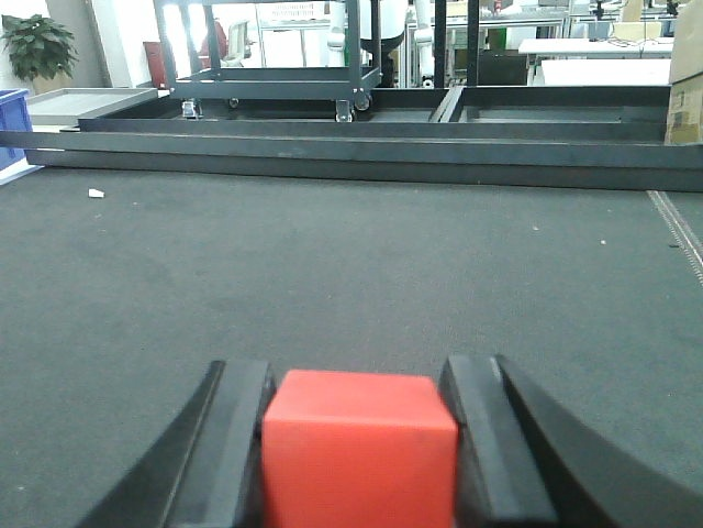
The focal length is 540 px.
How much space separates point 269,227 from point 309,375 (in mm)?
782

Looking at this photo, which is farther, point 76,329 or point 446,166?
point 446,166

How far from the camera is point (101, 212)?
3.171 ft

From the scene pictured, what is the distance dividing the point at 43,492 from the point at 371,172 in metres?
0.738

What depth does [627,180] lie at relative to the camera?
90.7 centimetres

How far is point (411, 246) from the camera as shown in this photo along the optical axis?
0.785 m

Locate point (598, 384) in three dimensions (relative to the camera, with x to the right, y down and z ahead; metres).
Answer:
(0.229, 0.129, 0.509)

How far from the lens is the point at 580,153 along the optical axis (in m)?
0.907

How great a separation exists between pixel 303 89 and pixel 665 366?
1407 mm

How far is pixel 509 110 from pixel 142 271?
54.64 inches

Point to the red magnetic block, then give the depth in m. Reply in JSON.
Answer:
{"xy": [360, 451], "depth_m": 0.089}

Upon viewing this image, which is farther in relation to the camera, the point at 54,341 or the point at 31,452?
the point at 54,341

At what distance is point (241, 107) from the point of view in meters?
1.905

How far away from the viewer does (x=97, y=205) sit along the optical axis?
1.001 m

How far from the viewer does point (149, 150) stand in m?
1.132

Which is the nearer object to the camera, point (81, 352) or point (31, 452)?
point (31, 452)

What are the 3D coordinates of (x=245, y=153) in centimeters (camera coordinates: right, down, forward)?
(-20.9, -18.4, 108.0)

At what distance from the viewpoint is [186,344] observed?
0.605 meters
